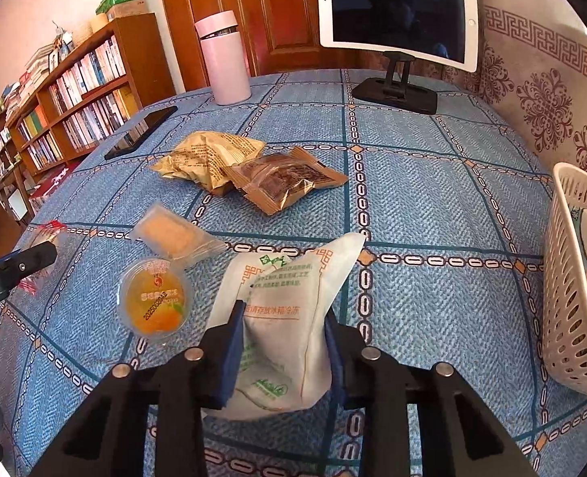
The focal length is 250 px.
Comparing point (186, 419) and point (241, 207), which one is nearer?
point (186, 419)

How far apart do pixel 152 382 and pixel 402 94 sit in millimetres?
409

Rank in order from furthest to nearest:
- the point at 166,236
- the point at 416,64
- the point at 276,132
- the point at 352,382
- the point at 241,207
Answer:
the point at 416,64, the point at 276,132, the point at 241,207, the point at 166,236, the point at 352,382

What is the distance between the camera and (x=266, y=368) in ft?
0.31

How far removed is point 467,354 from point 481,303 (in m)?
0.04

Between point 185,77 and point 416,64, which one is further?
point 185,77

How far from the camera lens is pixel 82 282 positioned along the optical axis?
153 millimetres

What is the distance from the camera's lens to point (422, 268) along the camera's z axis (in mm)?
137

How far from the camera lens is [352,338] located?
0.09 metres

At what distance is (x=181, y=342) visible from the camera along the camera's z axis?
0.12 meters

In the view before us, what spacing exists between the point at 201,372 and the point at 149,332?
6.3 cm

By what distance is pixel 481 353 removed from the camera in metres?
0.10

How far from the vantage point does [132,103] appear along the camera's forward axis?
757 mm

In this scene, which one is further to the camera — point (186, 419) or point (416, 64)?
point (416, 64)

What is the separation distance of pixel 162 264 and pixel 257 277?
5.2 cm

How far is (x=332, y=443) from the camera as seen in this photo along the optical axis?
0.08m

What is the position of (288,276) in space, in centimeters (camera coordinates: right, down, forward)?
(-0.2, 1.6, 10.8)

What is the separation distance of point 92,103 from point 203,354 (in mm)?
1347

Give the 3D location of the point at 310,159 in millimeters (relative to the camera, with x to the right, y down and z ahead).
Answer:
(15, -70, 212)

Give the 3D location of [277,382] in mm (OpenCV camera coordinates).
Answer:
(-6, 58, 89)

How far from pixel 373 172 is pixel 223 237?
0.13 m

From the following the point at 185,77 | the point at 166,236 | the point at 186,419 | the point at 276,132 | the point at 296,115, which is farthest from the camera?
the point at 185,77

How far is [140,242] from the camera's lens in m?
0.17
